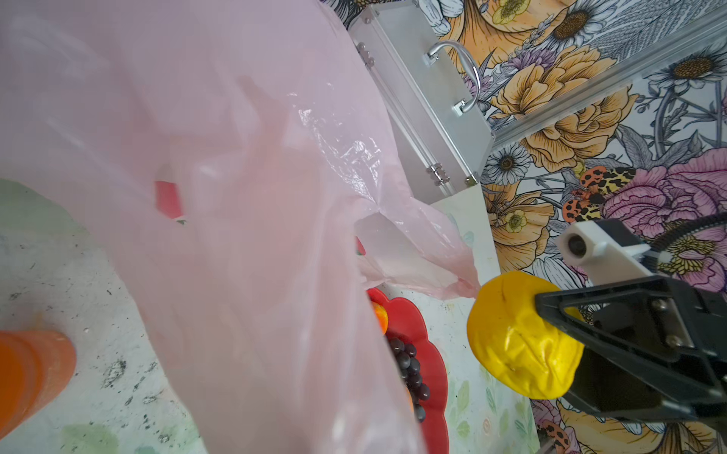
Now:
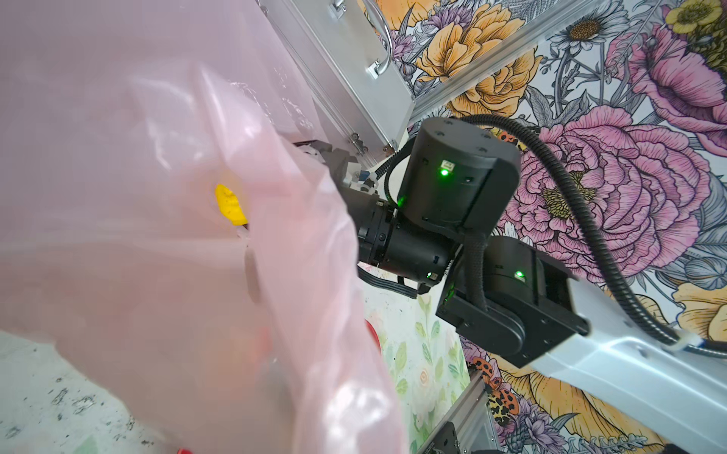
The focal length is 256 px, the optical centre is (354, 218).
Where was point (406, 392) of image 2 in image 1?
[467, 436]
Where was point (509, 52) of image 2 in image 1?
[597, 90]
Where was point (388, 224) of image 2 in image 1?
moved
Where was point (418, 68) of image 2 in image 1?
[492, 106]
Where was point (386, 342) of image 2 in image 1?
[448, 378]
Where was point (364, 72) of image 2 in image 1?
[450, 110]
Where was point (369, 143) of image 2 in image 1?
[451, 174]
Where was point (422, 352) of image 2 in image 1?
[486, 397]
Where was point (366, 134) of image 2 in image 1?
[449, 165]
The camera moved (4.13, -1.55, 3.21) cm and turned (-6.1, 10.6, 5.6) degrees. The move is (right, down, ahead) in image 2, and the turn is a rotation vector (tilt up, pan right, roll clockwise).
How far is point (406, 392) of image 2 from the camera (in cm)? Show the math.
Same point in image 1: (467, 436)
Lens distortion: small, but non-square pixels can throw off triangulation
Depth by eye ≈ 46.3 cm
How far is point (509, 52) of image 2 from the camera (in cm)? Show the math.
Same point in image 1: (597, 90)
Lens distortion: small, but non-square pixels can throw off triangulation
Depth by eye ≈ 64.6 cm
